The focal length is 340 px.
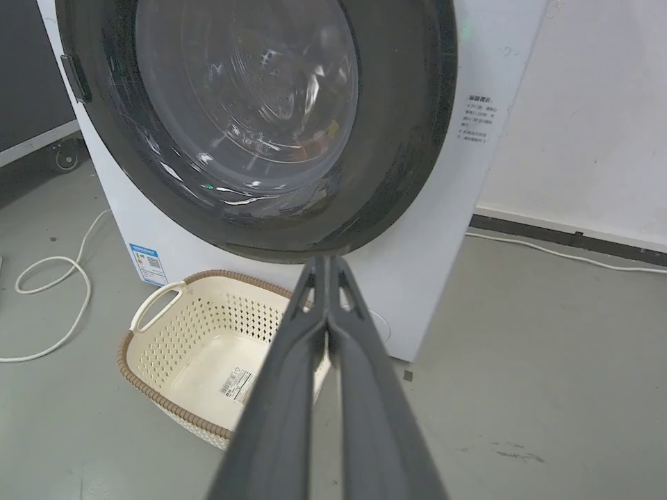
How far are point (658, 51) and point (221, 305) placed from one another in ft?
3.293

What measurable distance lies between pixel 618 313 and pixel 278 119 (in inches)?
34.14

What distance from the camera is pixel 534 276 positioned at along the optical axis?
0.875 metres

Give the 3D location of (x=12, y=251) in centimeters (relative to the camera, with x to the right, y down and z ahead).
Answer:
(-85.8, 0.3, 84.3)

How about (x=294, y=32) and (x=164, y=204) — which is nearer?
(x=294, y=32)

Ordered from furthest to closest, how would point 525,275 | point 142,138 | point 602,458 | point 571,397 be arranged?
point 525,275 > point 571,397 > point 602,458 > point 142,138

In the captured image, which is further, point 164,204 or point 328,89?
point 164,204

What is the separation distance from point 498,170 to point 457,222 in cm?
57.7

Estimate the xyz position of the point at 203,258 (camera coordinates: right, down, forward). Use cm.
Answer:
(-24.2, 1.6, 62.2)

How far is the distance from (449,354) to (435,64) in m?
0.557

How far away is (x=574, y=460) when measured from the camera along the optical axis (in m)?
0.547

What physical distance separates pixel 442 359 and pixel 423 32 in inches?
22.58

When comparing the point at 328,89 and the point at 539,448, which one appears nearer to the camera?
the point at 328,89

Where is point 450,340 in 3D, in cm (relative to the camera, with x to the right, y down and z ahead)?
(24.1, 18.7, 71.4)

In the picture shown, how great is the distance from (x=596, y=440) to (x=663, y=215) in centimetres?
63.0

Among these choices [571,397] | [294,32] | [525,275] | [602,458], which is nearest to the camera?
[294,32]

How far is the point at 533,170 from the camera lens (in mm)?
879

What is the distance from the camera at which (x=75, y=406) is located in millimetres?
548

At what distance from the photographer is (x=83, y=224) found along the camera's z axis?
942 millimetres

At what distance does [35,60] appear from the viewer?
934 mm

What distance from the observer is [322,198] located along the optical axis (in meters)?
0.435

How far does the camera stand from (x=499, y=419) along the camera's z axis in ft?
1.942

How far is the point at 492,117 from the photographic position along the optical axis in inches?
13.67
